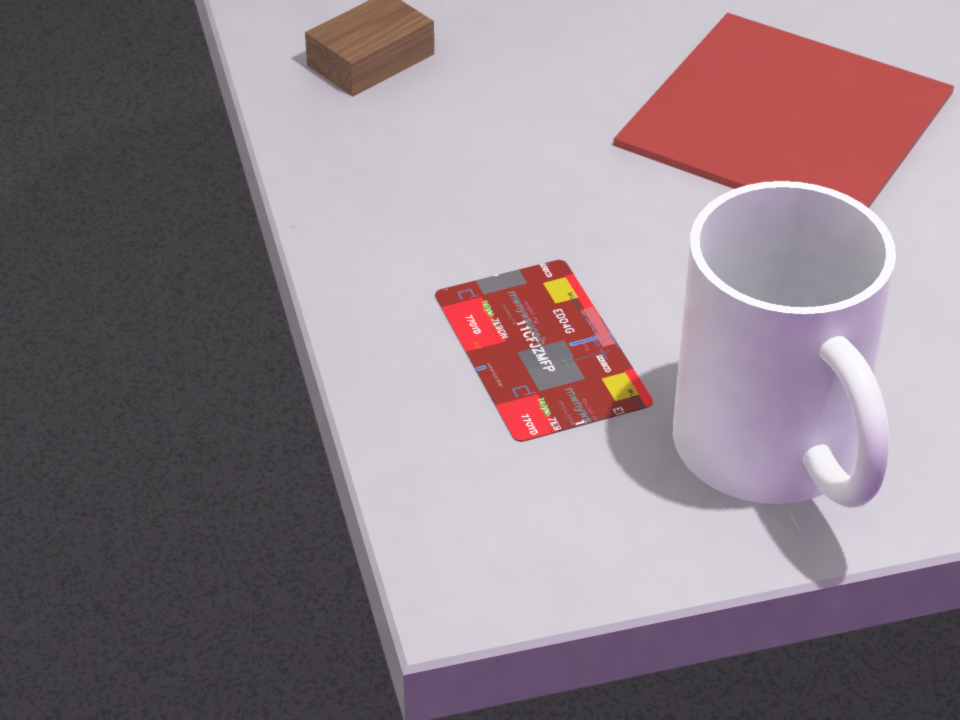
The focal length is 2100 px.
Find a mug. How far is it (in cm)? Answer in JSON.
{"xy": [784, 360], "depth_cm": 67.4}
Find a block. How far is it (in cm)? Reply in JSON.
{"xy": [369, 44], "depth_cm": 88.8}
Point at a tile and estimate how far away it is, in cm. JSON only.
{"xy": [784, 113], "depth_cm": 87.6}
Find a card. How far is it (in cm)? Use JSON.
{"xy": [542, 350], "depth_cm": 77.5}
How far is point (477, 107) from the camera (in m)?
0.885
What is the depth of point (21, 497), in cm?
173.6
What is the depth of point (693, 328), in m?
0.694
